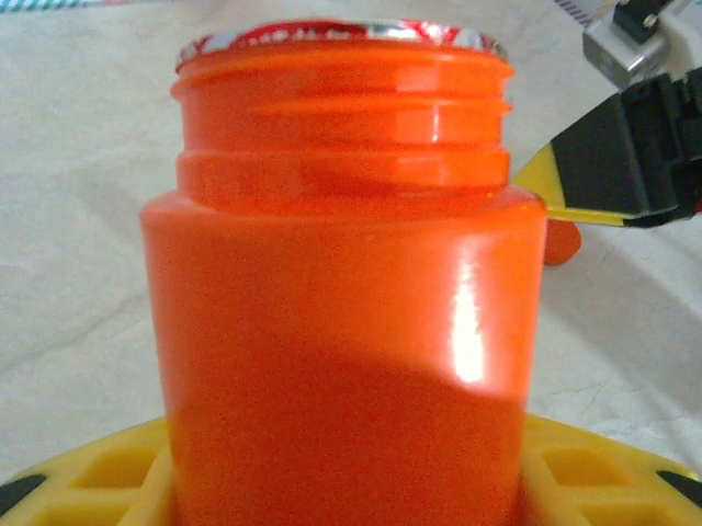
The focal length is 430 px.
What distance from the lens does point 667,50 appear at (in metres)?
0.24

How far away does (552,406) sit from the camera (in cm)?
30.9

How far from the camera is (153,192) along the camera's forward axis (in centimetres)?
33.6

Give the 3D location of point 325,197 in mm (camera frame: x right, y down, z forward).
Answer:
(-2, -8, 51)

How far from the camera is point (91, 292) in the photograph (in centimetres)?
28.6

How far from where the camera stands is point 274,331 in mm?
50

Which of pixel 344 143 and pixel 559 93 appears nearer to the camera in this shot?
pixel 344 143

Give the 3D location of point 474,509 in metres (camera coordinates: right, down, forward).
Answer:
(0.018, 0.033, 0.058)

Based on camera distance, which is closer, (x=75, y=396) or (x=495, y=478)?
(x=495, y=478)

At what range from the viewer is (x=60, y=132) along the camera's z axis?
1.141 ft

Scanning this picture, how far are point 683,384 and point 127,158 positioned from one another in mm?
485

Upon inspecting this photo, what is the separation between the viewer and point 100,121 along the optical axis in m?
0.36

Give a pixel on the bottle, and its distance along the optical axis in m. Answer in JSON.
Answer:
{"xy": [439, 285], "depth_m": 0.050}

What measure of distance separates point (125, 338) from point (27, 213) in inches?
4.90

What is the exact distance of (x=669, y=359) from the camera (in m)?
0.35

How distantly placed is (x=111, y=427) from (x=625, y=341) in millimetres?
383

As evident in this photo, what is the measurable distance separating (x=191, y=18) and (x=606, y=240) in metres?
0.48

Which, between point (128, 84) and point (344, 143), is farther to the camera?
point (128, 84)
